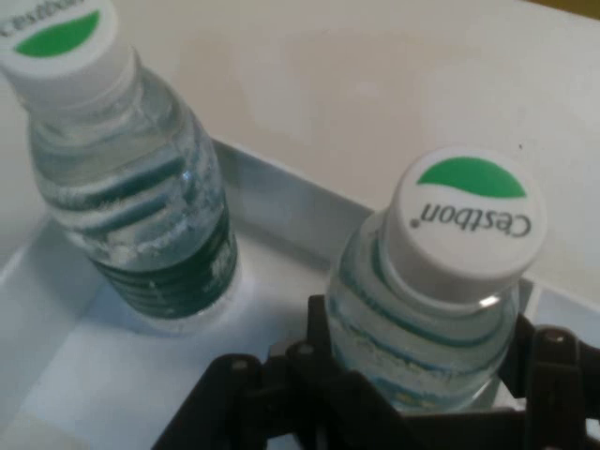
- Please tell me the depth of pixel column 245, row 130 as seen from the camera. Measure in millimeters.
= 362
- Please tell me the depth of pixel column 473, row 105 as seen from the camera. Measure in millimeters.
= 377
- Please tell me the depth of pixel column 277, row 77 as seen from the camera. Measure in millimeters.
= 382
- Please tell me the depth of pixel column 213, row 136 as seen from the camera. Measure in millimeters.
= 261
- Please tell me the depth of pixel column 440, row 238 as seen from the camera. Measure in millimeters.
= 121
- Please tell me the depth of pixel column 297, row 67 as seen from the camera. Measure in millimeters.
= 387
